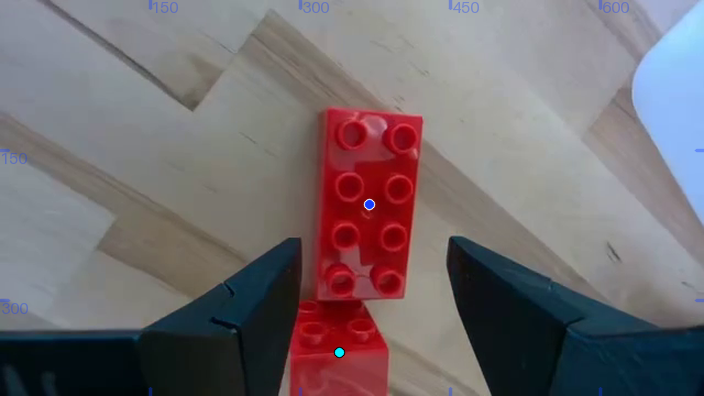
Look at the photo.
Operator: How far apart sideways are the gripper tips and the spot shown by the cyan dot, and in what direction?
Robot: Left by 14 millimetres
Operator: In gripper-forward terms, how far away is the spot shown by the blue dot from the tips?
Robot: 13 millimetres
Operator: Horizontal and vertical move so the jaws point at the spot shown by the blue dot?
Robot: Left by 5 millimetres / up by 12 millimetres
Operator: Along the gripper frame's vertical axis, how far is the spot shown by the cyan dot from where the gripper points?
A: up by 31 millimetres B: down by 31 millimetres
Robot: B: down by 31 millimetres
